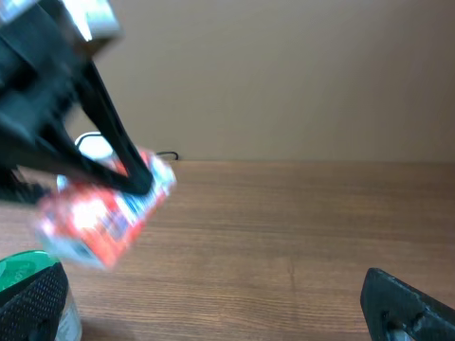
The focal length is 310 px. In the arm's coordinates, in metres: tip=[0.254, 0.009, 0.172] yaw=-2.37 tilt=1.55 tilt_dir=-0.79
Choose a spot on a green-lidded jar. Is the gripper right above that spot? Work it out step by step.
Green-lidded jar: at (22, 264)
Where the gripper would land: below the picture
Offset right in the picture: about -0.161 m
Offset up in the picture: about 0.119 m
Picture right, in the arm's axes = (cos(yaw), sin(yaw)) = (cos(-2.37), sin(-2.37)) = (-0.717, -0.697)
Picture up, in the arm's axes = (-sin(yaw), cos(yaw)) = (0.697, -0.717)
Move = offset right * picture right + offset up * picture up = -0.161 * (-0.717, -0.697) + 0.119 * (0.697, -0.717) = (0.198, 0.027) m
New position = tip + move = (0.254, 0.009) + (0.198, 0.027) = (0.452, 0.036) m
Length of the move = sqrt(0.198^2 + 0.027^2) = 0.200 m
Lined up (within 0.02 m)? 0.200 >= 0.02, so no
